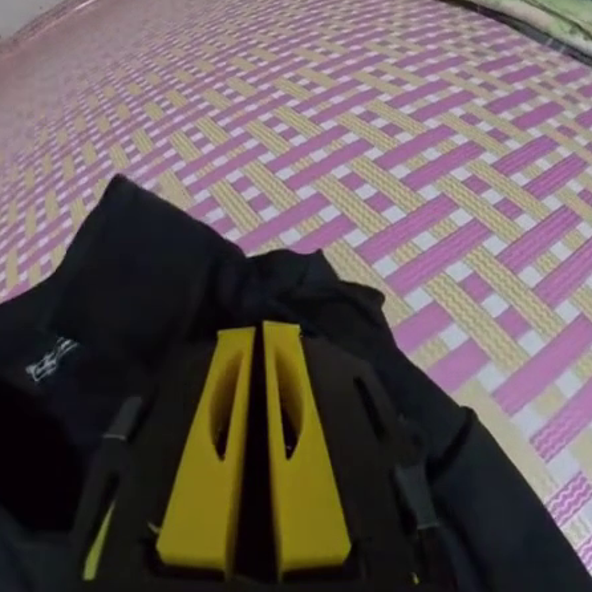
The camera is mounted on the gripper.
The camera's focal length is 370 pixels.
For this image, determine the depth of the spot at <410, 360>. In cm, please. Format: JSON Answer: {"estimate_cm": 14.7}
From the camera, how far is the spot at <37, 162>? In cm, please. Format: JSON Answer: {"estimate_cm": 33.8}
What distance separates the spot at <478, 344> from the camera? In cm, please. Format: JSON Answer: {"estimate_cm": 14.5}
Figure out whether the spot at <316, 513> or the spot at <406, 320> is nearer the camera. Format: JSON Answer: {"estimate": "spot at <316, 513>"}
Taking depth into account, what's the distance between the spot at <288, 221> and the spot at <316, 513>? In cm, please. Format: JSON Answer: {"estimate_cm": 16.0}
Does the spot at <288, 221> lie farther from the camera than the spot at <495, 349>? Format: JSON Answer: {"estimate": true}
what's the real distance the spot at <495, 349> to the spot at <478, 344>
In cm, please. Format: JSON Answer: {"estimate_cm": 0.8}
